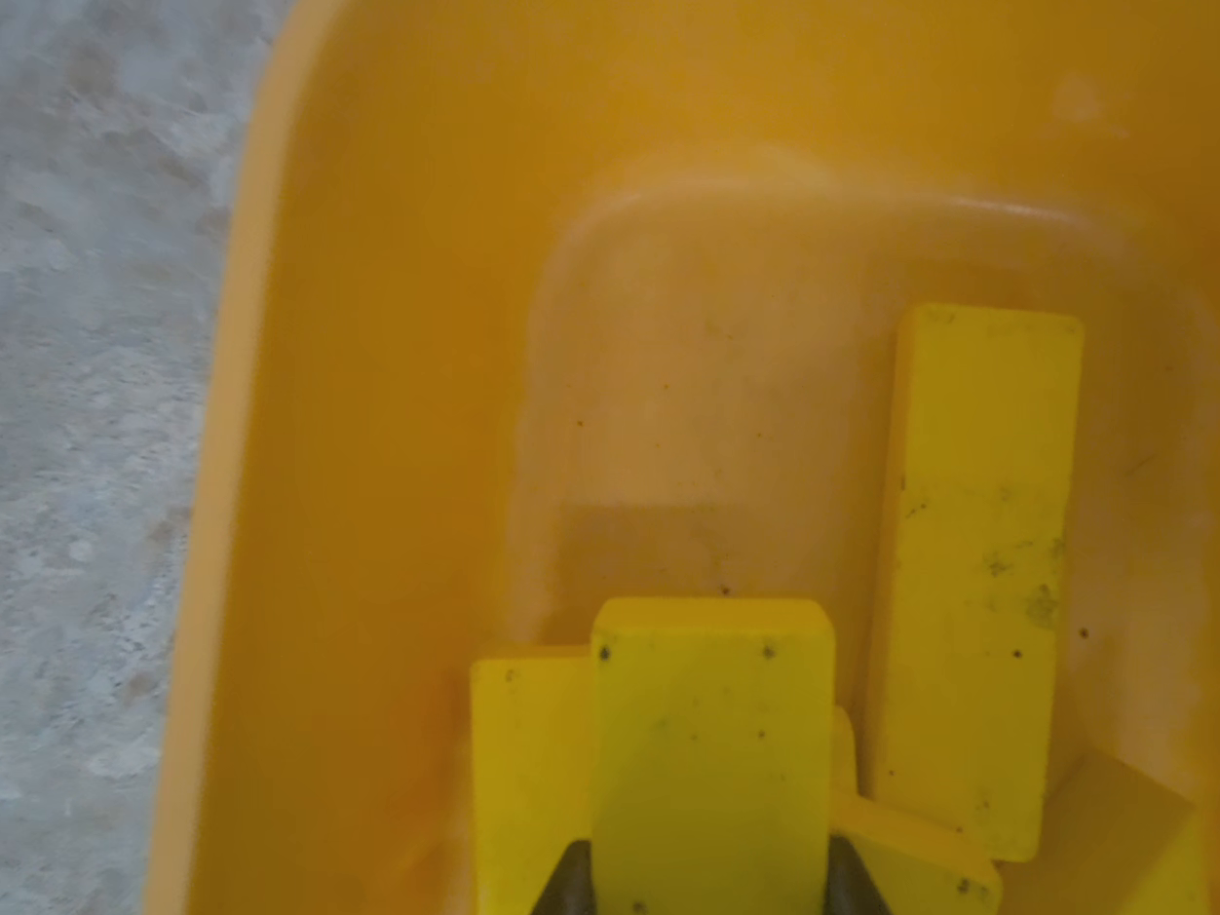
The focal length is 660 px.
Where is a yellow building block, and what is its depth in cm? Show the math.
Location: (982, 419)
Edges: (880, 573), (1061, 590)
Apparent size = sqrt((1061 - 880)^2 + (590 - 573)^2) = 182 px
Actual size ≈ 3.1 cm
Depth = focal length * actual size / apparent size = 660 * 3.1 / 182 = 11.2 cm
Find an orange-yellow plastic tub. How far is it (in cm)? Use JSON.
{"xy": [651, 123], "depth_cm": 12.0}
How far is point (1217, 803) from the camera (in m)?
0.119
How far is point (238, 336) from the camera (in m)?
0.077
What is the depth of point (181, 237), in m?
0.152
